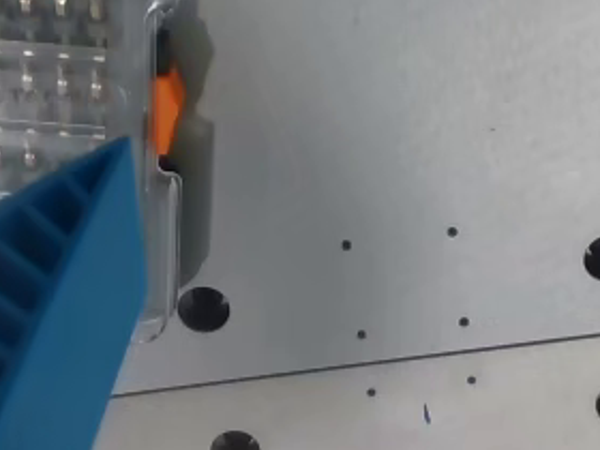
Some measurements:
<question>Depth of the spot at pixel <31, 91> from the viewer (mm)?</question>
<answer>approximately 395 millimeters</answer>
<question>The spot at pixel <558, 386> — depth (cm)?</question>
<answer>approximately 45.7 centimeters</answer>
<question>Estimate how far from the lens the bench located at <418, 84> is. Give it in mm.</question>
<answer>approximately 408 millimeters</answer>
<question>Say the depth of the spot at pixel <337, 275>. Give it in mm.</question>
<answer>approximately 443 millimeters</answer>
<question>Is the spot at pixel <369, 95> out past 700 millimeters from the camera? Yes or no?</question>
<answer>no</answer>
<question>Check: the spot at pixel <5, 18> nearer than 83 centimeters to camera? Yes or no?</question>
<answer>yes</answer>
